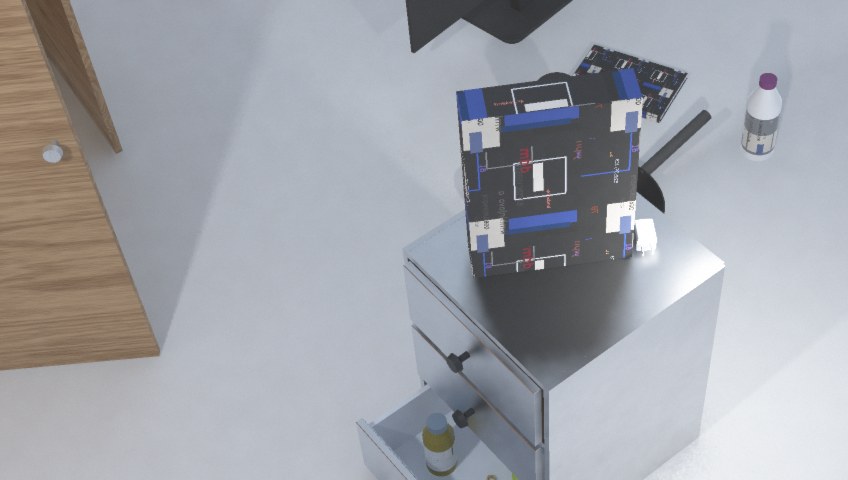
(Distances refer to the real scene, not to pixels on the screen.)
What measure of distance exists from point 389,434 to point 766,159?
895 mm

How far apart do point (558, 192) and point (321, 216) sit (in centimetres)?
84.1

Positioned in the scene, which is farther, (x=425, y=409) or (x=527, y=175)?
(x=425, y=409)

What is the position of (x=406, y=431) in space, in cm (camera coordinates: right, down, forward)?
(-2.7, 29.5, 206.5)

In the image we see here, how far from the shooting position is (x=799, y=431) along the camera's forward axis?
206.0 centimetres

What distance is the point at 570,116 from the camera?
155.8cm

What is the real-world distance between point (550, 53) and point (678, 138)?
1.248 ft

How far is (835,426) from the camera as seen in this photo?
206.1 centimetres

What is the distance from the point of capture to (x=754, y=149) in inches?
94.80

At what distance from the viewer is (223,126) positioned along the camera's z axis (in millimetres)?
2590

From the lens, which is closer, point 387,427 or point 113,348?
point 387,427

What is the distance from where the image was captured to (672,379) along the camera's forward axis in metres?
1.86

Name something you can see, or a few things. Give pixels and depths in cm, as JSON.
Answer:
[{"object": "bottle", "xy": [761, 120], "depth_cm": 235.0}, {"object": "box", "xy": [550, 171], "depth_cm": 162.6}]

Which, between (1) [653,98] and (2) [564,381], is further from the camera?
(1) [653,98]

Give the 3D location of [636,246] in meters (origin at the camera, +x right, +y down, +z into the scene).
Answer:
(0.281, 0.009, 1.768)

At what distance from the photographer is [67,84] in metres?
2.70

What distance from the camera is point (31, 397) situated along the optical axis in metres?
2.21

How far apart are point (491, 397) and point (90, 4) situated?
1.52 m
